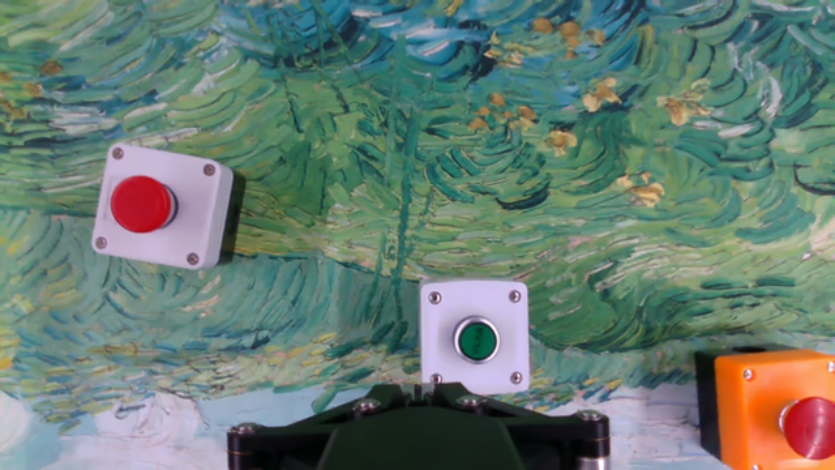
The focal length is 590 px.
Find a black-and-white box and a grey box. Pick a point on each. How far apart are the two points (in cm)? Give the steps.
Black-and-white box: at (162, 206), depth ≈ 35.9 cm
Grey box: at (475, 336), depth ≈ 37.1 cm
Difference across the image ≈ 20.8 cm
Depth difference = 37.1 - 35.9 = 1.2 cm
Distance = sqrt(difference across the image^2 + depth difference^2) = sqrt(20.8^2 + 1.2^2) = 20.8 cm
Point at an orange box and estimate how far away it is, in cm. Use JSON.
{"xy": [775, 407], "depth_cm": 39.8}
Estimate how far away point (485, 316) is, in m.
0.383
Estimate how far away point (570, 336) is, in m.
0.459
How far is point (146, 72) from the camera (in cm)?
44.7
